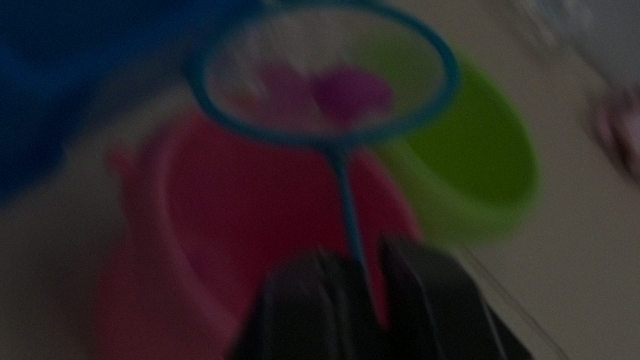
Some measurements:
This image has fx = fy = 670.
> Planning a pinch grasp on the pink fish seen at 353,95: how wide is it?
0.7 inches
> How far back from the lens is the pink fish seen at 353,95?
7.6 inches
